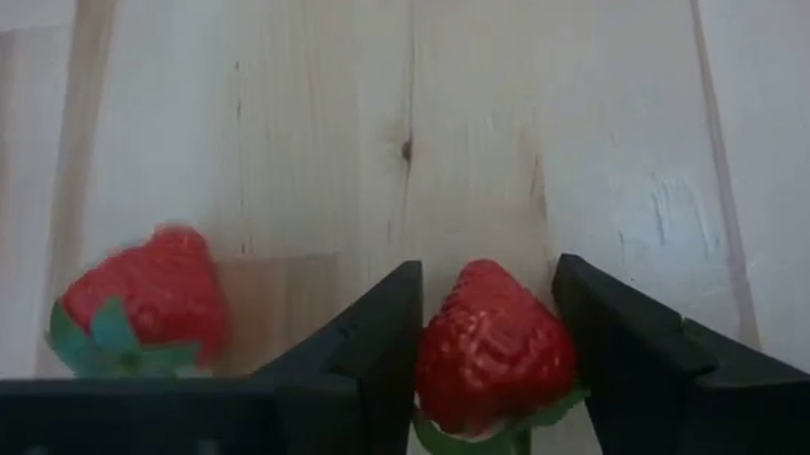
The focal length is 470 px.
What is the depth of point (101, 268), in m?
0.098
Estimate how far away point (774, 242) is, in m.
0.101
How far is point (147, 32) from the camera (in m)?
0.125
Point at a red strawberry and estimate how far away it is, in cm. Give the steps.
Position in the image: (492, 346)
Opposite edges: (429, 323), (536, 426)
Apparent size = √((536 − 429)² + (426 − 323)²) = 149 px
Real size ≈ 2.7 cm
Depth = focal length × real size / apparent size = 470 × 2.7 / 149 = 8.5 cm
